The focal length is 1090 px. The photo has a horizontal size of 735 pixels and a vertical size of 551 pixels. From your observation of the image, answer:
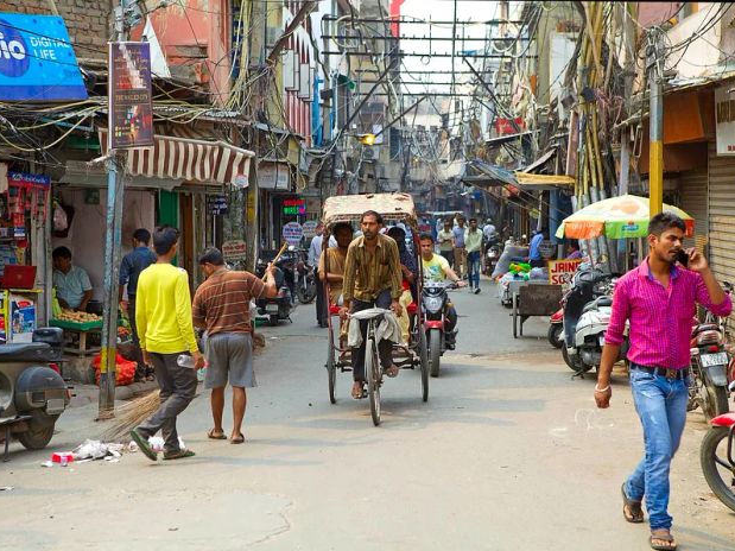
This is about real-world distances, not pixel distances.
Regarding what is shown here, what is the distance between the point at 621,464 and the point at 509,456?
0.85 metres

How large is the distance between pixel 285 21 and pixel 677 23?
1986cm

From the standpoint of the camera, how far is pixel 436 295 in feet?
44.7

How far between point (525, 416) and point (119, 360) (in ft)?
17.7

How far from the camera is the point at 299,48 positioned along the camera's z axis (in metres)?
36.5

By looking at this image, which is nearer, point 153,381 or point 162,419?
point 162,419

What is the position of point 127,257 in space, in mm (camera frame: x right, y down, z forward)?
(-2957, -227, 13442)

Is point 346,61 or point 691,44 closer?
point 691,44

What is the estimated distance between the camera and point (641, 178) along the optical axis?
64.8 ft

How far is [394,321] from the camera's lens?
10314mm

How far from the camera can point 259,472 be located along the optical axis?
7.98m

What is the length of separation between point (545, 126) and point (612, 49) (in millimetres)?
12493

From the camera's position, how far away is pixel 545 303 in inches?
665

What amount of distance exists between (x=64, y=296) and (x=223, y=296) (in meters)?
5.70

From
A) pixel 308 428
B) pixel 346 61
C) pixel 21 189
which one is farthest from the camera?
pixel 346 61

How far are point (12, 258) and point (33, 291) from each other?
0.77 metres

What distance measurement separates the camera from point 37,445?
922cm

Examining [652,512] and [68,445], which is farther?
[68,445]

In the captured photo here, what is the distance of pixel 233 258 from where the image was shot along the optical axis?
690 inches

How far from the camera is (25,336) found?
12524 millimetres

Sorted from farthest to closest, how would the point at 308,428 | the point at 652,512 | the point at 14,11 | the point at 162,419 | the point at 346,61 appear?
1. the point at 346,61
2. the point at 14,11
3. the point at 308,428
4. the point at 162,419
5. the point at 652,512

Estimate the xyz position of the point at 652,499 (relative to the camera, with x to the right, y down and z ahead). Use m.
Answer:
(1.54, 1.21, 5.92)

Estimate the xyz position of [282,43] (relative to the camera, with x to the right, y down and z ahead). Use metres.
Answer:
(-1.30, -3.52, 16.54)
